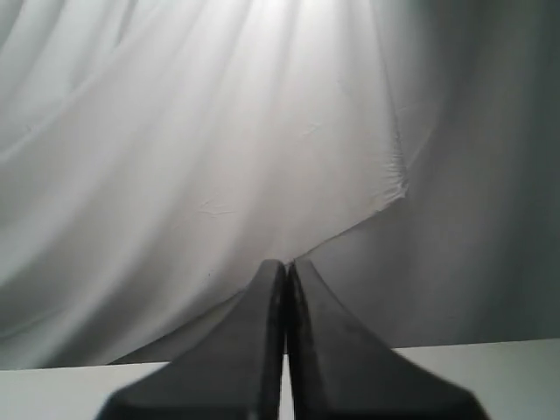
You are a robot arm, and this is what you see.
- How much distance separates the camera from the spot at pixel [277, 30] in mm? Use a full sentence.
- Seen from the camera, the spot at pixel [277, 30] lies at a depth of 918 mm.
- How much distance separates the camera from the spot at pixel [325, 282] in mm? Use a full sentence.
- Seen from the camera, the spot at pixel [325, 282] lies at a depth of 1057 mm.
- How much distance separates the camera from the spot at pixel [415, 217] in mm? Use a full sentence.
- Seen from the camera, the spot at pixel [415, 217] lies at a depth of 977 mm.
